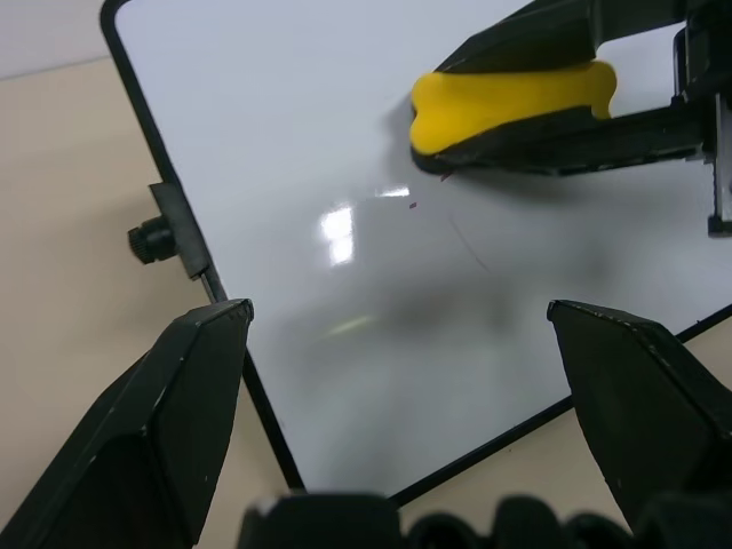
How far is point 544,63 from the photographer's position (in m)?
0.14

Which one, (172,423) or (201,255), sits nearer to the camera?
(172,423)

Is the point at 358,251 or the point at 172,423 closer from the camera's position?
the point at 172,423

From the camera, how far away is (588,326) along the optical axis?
0.09 meters

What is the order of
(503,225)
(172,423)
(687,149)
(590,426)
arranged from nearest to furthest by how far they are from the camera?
(172,423) < (590,426) < (687,149) < (503,225)

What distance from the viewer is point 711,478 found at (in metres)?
0.06

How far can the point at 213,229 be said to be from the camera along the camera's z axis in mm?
144

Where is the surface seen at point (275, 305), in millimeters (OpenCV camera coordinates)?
(-29, 9, 146)

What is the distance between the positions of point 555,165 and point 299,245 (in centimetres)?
8.3

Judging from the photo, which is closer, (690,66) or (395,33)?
(690,66)

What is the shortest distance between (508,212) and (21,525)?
160mm

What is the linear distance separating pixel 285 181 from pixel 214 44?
2.06 inches

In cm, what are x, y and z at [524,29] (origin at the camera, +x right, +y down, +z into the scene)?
(4.7, -7.3, 13.2)

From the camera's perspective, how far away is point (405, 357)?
0.504ft

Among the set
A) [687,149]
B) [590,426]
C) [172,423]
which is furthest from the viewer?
[687,149]

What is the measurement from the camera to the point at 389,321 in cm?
15.4

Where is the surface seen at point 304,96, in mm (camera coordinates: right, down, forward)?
(-21, -63, 158)

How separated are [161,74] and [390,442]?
142 mm

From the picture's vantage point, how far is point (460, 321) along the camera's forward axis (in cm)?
16.0

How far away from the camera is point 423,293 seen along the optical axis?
15.9 cm

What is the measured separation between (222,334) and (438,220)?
3.92 inches

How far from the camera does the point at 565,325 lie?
0.10 metres

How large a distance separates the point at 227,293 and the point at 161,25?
0.09 meters
